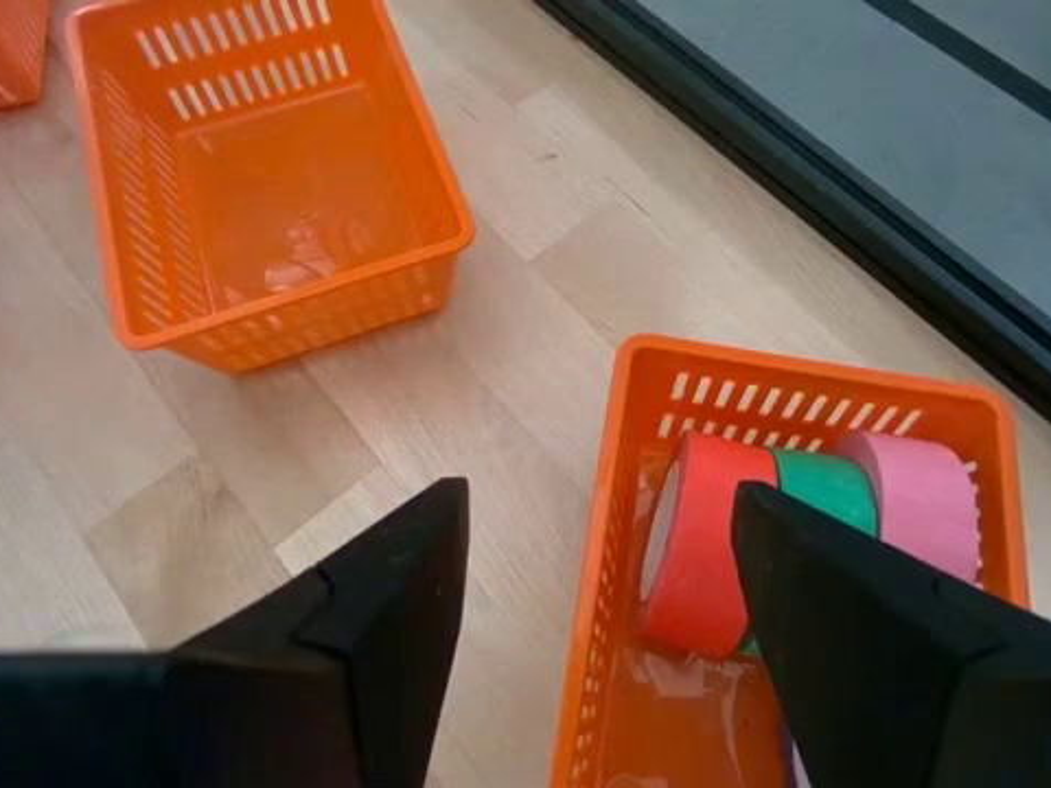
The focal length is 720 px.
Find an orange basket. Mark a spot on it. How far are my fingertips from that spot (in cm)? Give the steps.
Where the fingertips would meet: pixel (611, 513), depth ≈ 10.9 cm
Orange basket: pixel (285, 219), depth ≈ 29.4 cm
Ahead = object depth − fingertip depth = 29.4 − 10.9 = 18.5 cm
Right of the fingertips ≈ -11.7 cm
Down from the fingertips ≈ -9.0 cm
Total distance = √(ahead² + right² + down²) = √(18.5² + (-11.7)² + (-9.0)²) = 23.7 cm
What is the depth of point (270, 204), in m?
0.30
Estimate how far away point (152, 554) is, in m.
0.24
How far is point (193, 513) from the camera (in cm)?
24.8
